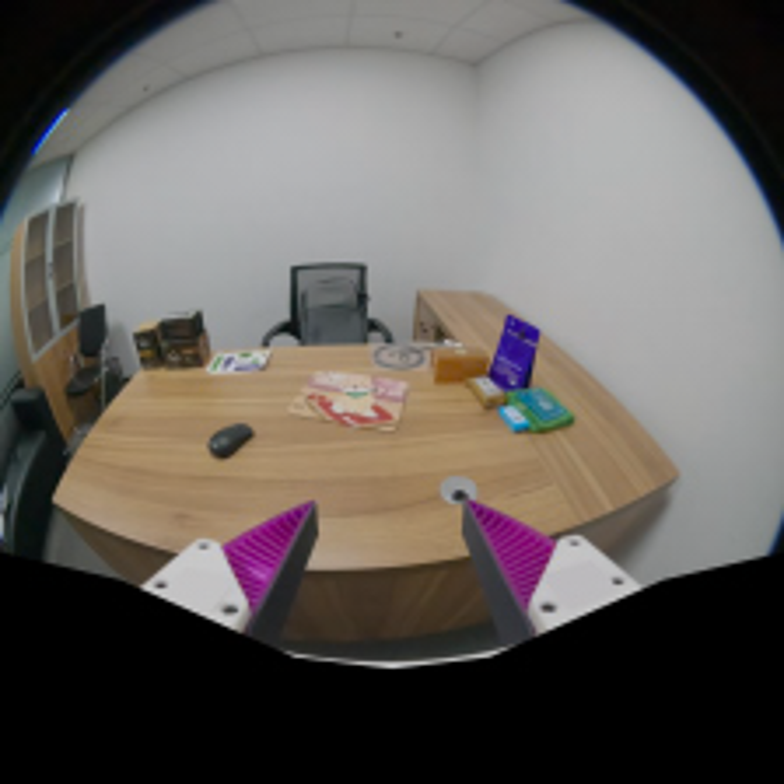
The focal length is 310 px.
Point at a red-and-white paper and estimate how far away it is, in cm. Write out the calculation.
Pixel: (344, 407)
Edges: (304, 392), (401, 406)
Span in pixels = √((401 − 304)² + (406 − 392)²) = 98 px
Actual span ≈ 24.3 cm
Distance = focal length × actual span / span in pixels = 310 × 24.3 / 98 = 76.9 cm
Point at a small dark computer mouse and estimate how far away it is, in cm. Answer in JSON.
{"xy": [229, 442], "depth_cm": 53.8}
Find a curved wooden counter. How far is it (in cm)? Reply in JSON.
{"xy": [351, 474], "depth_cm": 54.2}
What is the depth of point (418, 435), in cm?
64.4
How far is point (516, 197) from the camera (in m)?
1.302
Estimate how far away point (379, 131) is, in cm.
141.0
